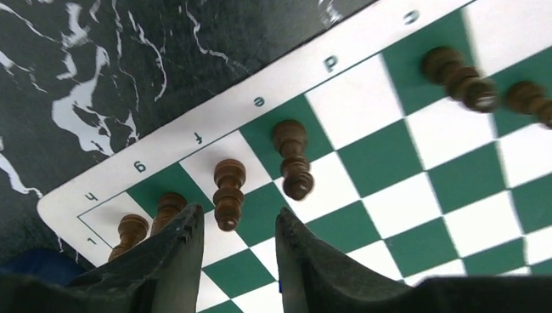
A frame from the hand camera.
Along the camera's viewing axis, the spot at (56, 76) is 6.4 in out.
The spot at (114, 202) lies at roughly 7.9 in from the camera.
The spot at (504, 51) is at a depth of 6.8 in.
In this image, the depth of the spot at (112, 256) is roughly 7.2 in.
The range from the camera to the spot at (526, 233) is 9.2 in.
